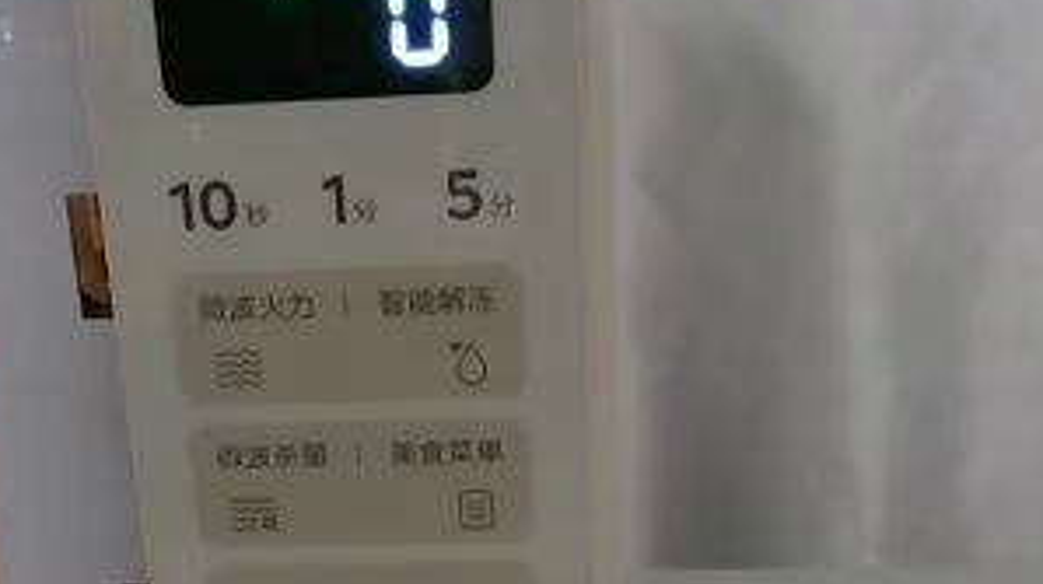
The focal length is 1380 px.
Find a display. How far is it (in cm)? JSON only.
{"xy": [288, 19], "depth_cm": 21.4}
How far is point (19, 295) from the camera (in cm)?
23.3
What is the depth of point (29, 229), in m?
0.229
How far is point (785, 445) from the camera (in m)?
0.594
